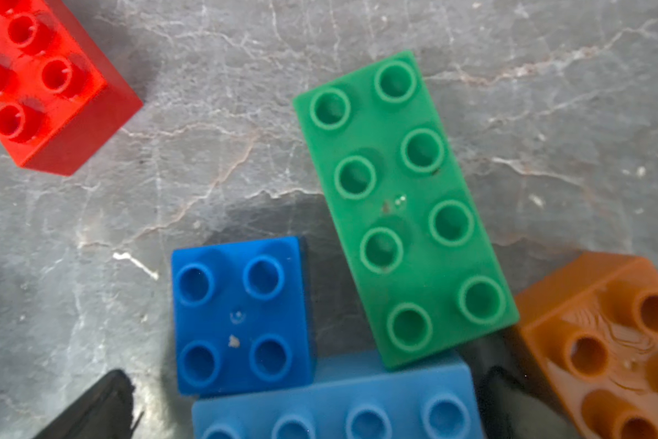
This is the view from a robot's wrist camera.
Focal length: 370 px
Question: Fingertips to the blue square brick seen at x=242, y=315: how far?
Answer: 27 mm in a straight line.

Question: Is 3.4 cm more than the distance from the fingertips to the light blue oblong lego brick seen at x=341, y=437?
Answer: Yes.

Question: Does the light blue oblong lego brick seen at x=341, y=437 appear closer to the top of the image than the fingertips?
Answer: No.

